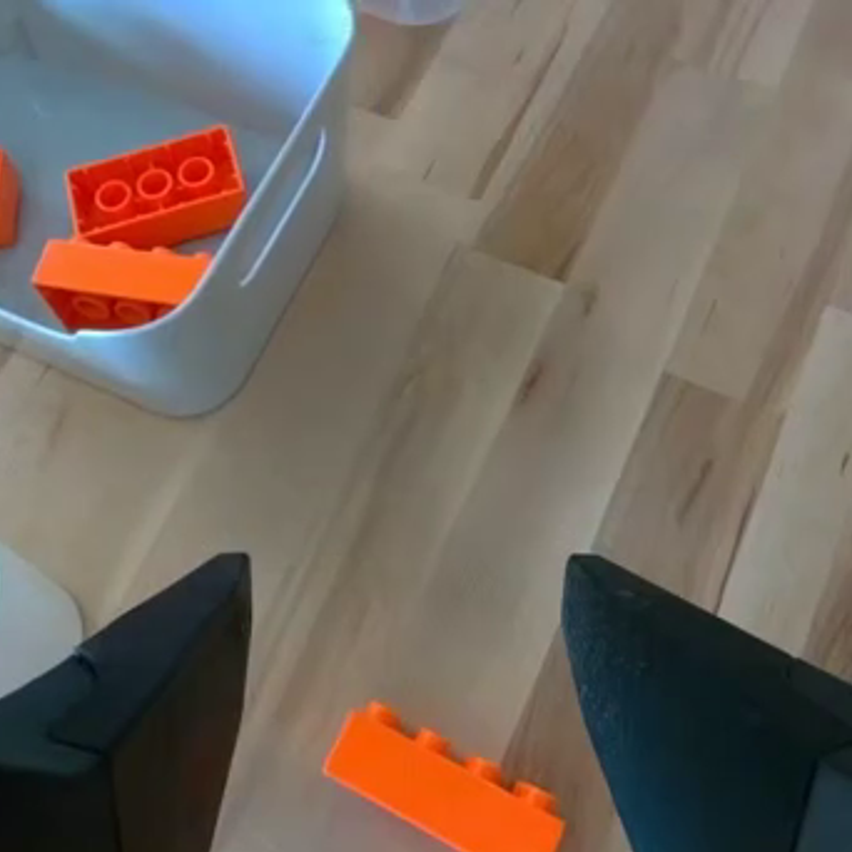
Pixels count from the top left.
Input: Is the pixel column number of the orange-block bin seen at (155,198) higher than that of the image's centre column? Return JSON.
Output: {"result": "no"}
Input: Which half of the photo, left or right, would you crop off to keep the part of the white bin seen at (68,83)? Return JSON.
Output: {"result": "right"}
